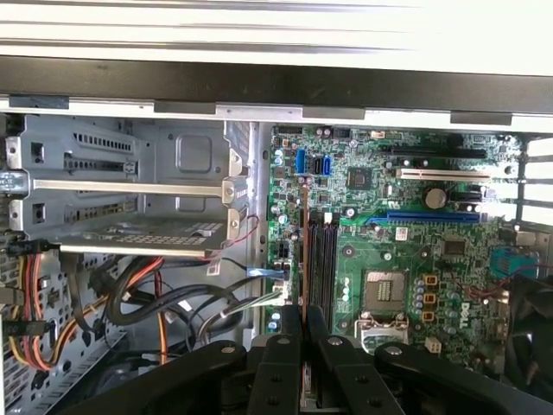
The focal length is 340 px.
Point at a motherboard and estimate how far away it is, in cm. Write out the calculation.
Position in the image: (409, 209)
Endpoints: (268, 241), (531, 255)
Size in the image = √((531 − 268)² + (255 − 241)²) = 263 px
Actual size ≈ 23.7 cm
Depth = focal length × actual size / size in the image = 340 × 23.7 / 263 = 30.6 cm
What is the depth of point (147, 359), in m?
0.305
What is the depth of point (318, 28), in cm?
32.7
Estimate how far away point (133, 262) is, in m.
0.239
